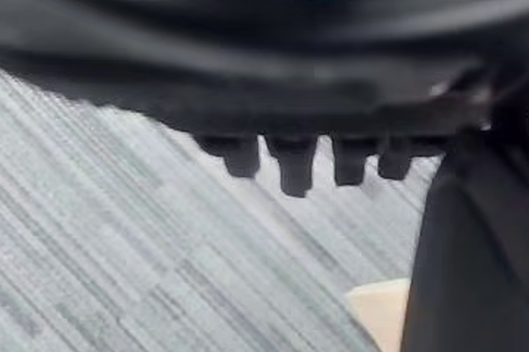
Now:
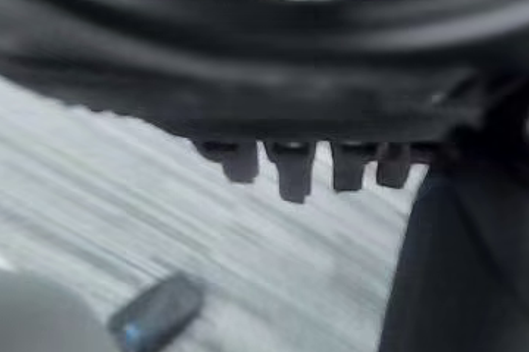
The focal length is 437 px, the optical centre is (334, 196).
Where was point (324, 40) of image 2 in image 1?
moved
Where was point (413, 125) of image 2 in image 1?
on the gripper
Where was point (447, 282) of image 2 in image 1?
on the gripper
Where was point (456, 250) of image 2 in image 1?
on the gripper
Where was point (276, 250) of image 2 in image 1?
[185, 324]
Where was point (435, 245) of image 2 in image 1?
on the gripper
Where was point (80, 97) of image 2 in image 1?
on the gripper
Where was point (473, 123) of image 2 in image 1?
on the gripper
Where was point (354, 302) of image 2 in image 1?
out of view
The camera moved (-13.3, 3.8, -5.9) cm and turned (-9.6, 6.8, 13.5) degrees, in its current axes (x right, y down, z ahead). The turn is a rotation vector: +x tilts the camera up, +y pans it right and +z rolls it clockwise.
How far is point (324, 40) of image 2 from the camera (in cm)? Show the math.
Same point in image 1: it moved, so can't triangulate
Estimated depth: about 5.3 cm
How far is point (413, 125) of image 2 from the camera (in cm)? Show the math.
Same point in image 1: it moves with the camera, so can't triangulate
Estimated depth: about 6.0 cm
